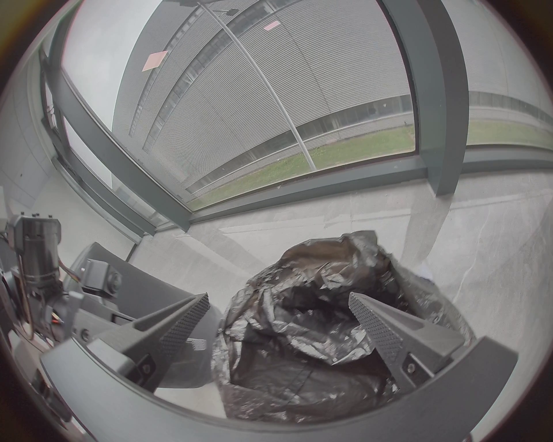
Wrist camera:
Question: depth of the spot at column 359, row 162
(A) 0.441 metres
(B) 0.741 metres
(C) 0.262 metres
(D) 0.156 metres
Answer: A

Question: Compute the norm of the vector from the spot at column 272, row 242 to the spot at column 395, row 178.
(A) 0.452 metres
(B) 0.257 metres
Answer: A

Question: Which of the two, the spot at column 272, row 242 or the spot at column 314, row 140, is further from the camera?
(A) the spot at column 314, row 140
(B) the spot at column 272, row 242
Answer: B

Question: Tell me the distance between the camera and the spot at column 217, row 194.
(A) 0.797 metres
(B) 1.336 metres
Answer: A

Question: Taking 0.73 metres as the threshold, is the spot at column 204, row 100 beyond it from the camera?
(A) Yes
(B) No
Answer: B

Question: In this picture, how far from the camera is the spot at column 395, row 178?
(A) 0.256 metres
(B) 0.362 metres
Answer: B

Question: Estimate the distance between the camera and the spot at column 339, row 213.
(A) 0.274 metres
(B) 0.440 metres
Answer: B

